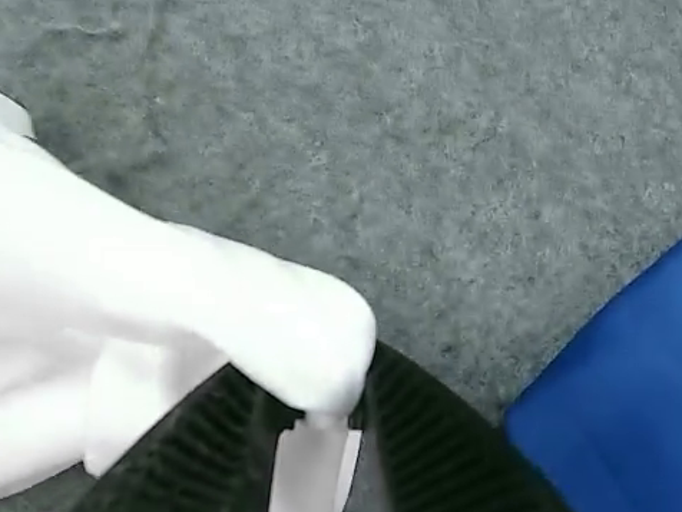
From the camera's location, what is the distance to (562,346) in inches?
9.94

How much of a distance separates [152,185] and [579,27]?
184 mm

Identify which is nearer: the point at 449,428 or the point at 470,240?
the point at 449,428

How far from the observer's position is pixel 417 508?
8.9 cm

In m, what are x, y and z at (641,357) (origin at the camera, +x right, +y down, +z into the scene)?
(0.109, 0.037, 0.233)

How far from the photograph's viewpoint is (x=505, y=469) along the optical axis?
0.094m

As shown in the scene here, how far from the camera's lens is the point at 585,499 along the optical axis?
0.701 feet

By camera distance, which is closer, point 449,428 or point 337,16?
point 449,428

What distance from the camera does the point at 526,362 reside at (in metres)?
0.248

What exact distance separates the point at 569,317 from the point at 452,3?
0.132 m

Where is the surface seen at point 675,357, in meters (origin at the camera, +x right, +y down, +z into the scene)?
(0.123, 0.038, 0.236)

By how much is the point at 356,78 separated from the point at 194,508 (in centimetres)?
18.4

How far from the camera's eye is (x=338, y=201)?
0.235 metres

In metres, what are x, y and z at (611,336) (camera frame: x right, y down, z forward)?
(0.100, 0.030, 0.238)

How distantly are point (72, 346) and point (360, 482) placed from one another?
0.373ft

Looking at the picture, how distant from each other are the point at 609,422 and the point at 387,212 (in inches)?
4.21

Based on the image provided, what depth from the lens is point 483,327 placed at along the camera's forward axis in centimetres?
24.5

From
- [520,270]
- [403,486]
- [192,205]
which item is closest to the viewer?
[403,486]

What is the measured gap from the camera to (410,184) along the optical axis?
0.796ft

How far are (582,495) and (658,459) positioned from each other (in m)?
0.033

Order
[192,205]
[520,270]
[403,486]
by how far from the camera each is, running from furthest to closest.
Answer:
1. [520,270]
2. [192,205]
3. [403,486]

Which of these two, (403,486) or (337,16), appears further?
(337,16)

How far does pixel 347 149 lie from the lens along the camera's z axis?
0.238 meters
